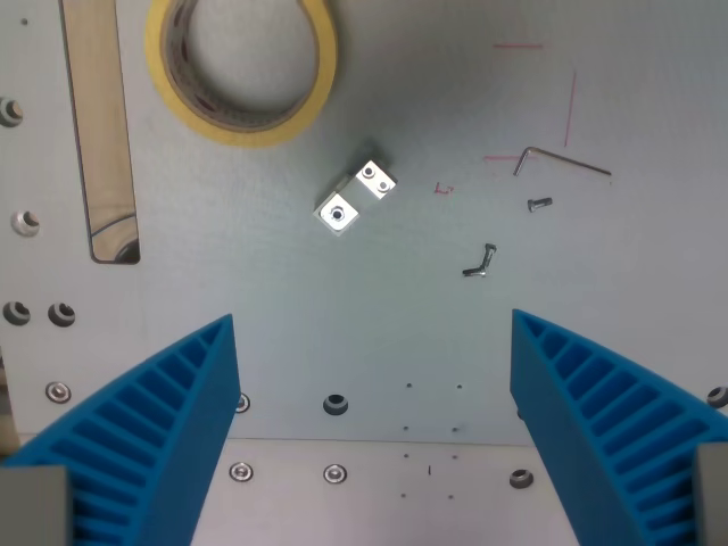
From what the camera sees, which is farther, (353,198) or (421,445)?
(421,445)

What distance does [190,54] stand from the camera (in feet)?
1.04

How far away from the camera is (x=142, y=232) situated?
13.71 inches

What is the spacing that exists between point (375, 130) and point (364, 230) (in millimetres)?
51

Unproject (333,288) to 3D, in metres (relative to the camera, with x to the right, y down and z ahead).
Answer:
(-0.018, 0.004, 0.363)

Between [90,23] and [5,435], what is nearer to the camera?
[90,23]

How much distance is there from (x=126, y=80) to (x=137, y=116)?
1.7cm

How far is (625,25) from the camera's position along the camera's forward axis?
12.21 inches

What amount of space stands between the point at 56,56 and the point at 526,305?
25.8cm

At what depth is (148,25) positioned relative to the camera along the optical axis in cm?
28.6

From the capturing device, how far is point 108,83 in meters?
0.32

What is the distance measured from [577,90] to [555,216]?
0.203 ft

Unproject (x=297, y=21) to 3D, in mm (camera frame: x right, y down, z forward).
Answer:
(-31, -116, 308)

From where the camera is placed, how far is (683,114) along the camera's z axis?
1.075 ft

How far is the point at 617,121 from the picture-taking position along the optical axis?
328 mm

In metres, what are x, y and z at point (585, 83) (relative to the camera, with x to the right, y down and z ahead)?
(0.100, -0.091, 0.321)

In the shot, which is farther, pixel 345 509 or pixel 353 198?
pixel 345 509

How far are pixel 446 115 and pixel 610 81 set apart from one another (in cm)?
7.6

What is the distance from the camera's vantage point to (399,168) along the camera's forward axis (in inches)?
13.26

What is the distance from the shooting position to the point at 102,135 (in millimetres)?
328

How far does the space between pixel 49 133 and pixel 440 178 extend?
187 mm
